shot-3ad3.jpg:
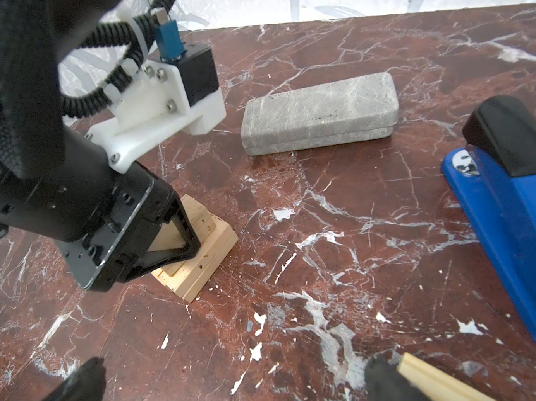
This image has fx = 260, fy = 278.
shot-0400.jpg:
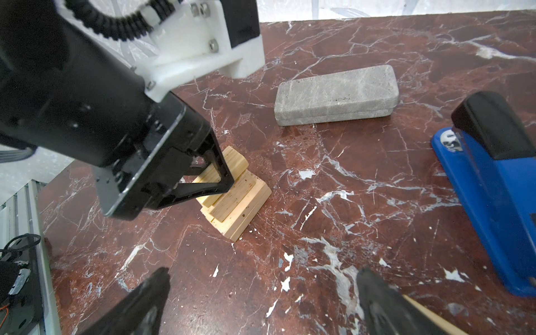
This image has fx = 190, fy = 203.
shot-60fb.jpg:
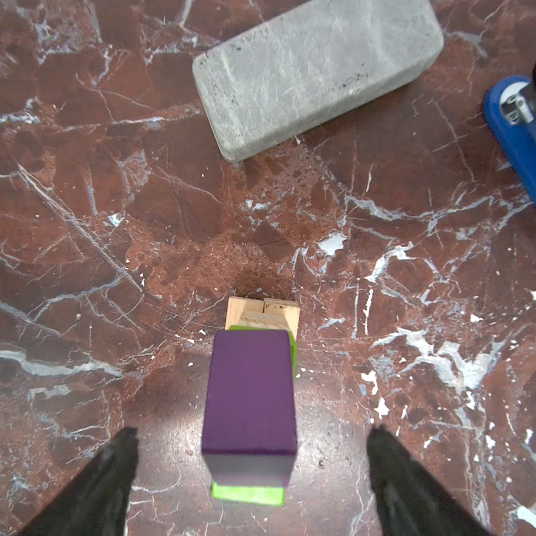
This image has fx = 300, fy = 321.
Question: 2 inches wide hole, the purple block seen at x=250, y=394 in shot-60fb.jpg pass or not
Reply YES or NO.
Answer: YES

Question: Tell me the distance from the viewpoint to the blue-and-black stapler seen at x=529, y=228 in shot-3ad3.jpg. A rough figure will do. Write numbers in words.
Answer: Six inches

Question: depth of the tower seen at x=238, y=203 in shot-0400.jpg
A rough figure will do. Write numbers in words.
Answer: Nine inches

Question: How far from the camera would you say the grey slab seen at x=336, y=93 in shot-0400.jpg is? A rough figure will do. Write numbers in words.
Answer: Ten inches

